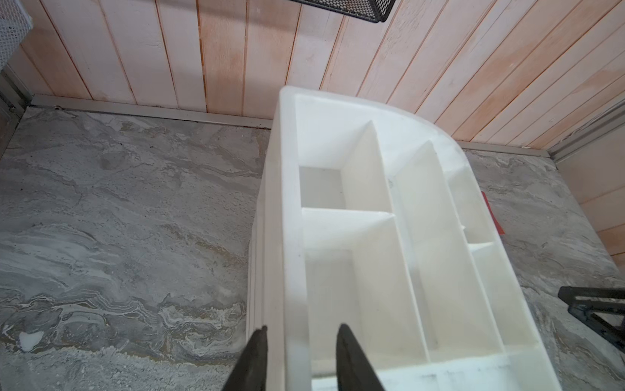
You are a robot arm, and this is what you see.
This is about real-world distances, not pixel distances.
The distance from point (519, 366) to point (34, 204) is 514 millimetres.
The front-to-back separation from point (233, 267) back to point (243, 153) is 83 millimetres.
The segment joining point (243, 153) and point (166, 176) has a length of 120 millimetres.
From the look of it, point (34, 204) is 305 millimetres from the camera.
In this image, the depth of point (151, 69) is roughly 383 millimetres.
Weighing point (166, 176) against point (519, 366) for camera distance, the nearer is point (519, 366).
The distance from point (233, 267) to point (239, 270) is 9 millimetres.
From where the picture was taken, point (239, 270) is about 338 millimetres away.
